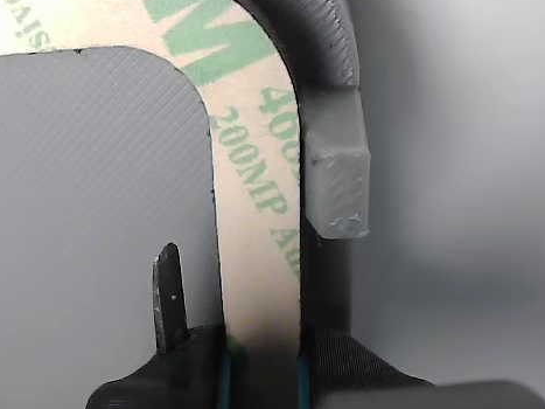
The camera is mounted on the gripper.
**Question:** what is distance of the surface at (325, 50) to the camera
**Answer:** 11.2 centimeters

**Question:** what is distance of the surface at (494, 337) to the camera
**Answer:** 19.7 centimeters

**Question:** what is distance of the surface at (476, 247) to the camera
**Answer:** 18.4 centimeters

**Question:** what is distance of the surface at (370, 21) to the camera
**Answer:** 15.8 centimeters

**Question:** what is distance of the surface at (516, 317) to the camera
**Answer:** 19.4 centimeters

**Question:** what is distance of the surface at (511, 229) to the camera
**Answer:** 18.1 centimeters

